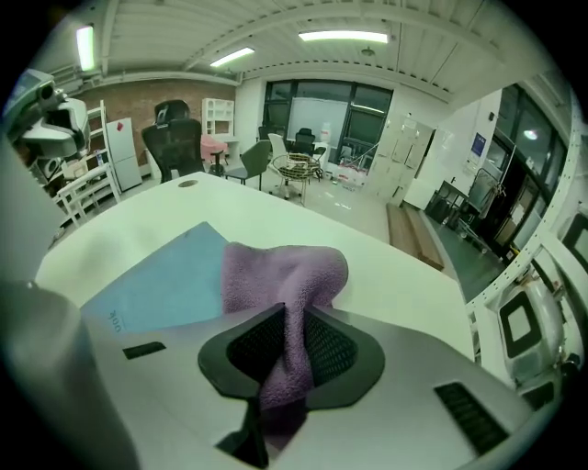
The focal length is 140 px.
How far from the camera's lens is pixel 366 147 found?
287.6 cm

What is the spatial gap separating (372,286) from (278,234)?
146 millimetres

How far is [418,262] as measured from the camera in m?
0.201

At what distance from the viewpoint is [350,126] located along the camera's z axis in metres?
2.797

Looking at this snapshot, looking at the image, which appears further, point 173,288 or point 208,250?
point 208,250

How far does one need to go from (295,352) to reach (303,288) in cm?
4.8

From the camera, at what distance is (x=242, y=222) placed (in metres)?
0.214

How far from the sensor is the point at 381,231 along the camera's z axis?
1.850 meters

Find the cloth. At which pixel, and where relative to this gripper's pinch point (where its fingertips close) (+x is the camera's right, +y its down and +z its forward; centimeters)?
(285, 272), offset (-0.2, -2.0, 1.7)

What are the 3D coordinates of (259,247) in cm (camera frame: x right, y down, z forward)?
(-4.6, 1.5, 17.8)

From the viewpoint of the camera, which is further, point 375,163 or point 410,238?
point 375,163

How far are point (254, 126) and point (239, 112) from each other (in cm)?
81.3

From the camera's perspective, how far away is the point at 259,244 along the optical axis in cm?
18.2

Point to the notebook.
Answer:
[161,285]

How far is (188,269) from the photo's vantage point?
124 mm

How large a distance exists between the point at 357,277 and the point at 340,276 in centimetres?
6.2

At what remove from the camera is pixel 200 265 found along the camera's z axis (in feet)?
0.427

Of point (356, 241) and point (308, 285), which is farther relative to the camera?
point (356, 241)

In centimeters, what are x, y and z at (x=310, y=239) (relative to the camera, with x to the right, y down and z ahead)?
(2.4, 0.5, 20.6)
